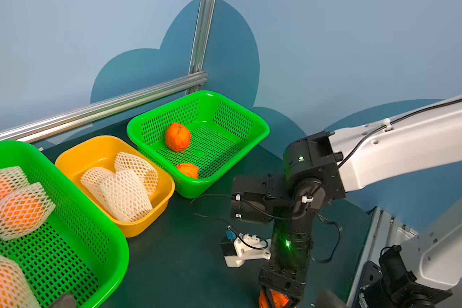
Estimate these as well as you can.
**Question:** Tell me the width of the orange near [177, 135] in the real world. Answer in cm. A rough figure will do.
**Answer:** About 7 cm

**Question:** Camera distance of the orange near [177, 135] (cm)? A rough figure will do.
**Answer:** About 63 cm

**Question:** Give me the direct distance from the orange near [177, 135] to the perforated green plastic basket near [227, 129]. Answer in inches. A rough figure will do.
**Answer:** About 7 in

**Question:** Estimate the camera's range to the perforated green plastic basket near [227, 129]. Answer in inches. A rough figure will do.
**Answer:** About 29 in

